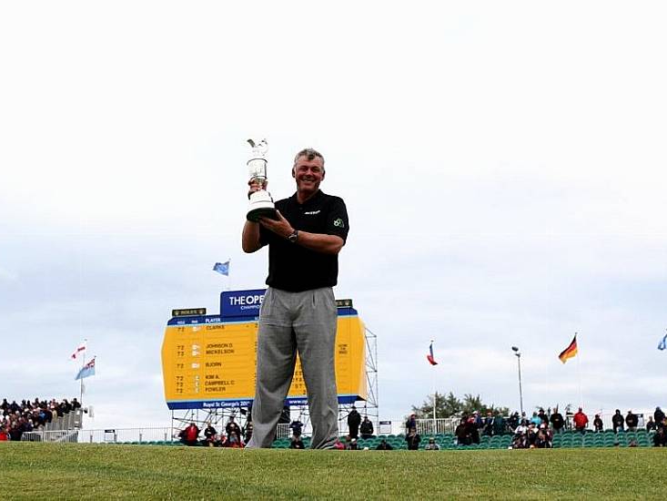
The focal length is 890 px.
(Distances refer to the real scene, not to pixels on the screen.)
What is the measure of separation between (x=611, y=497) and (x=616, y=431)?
28529 mm

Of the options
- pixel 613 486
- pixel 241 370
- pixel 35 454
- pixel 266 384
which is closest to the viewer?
pixel 613 486

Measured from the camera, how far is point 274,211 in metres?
6.60

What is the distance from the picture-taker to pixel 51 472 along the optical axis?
5.26 m

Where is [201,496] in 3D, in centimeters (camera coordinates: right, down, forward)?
(-66, 124, 447)

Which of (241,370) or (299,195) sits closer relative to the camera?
(299,195)

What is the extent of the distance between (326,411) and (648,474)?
275 centimetres

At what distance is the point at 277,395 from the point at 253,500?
3.18 metres

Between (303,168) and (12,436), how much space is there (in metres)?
27.3

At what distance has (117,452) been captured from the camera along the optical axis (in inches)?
250

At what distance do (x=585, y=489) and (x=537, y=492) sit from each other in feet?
1.06

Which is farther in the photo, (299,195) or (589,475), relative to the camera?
(299,195)

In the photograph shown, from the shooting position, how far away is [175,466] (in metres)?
5.61

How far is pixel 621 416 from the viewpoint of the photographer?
32.7m

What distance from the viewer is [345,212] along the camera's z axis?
7.63 m

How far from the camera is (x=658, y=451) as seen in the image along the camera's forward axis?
717cm

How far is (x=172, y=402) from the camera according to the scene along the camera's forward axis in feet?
111

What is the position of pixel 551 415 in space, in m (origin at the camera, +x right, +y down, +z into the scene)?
(7.77, 5.89, 32.24)

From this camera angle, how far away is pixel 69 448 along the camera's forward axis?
258 inches

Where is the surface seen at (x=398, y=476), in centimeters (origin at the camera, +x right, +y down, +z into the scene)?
(37, 129, 512)

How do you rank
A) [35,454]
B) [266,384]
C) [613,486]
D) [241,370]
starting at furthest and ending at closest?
[241,370] → [266,384] → [35,454] → [613,486]

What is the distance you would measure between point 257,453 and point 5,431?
2752 cm

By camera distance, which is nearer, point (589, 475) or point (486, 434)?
point (589, 475)
